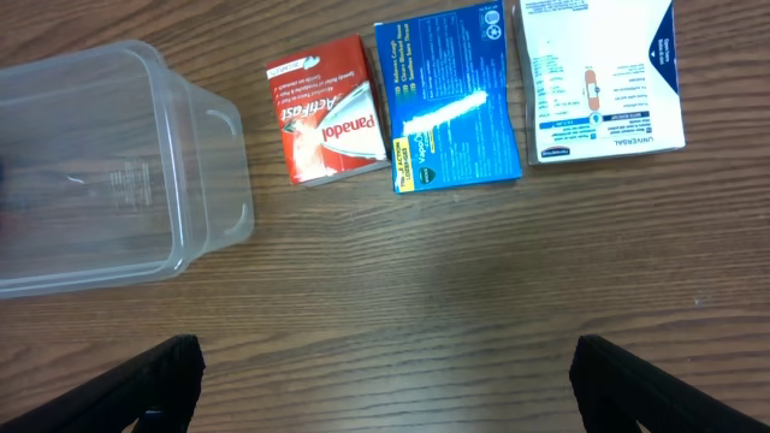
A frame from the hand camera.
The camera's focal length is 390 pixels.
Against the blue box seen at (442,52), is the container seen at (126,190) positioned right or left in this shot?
left
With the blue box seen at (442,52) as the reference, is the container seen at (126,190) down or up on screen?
down
